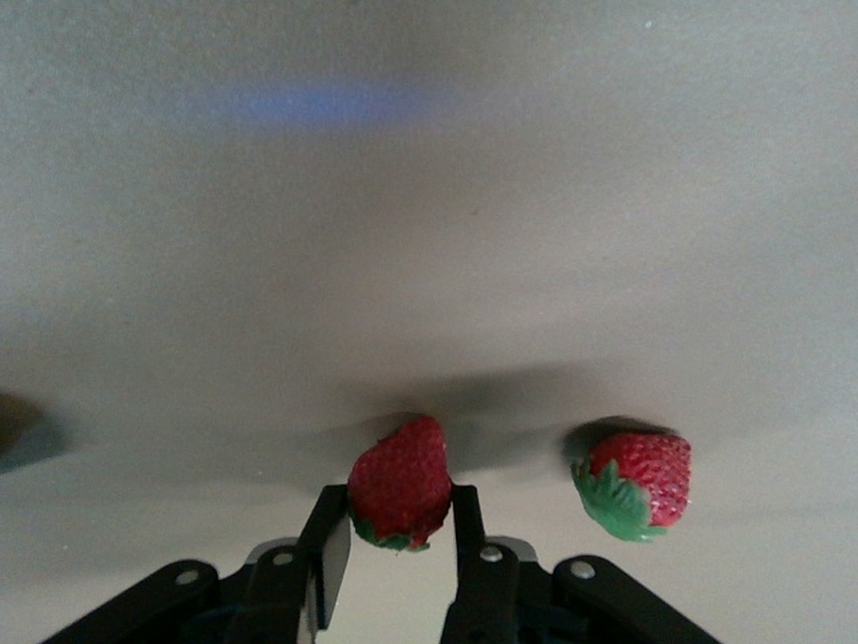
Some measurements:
In reality, the strawberry at [400, 486] is 0.029 m wide.
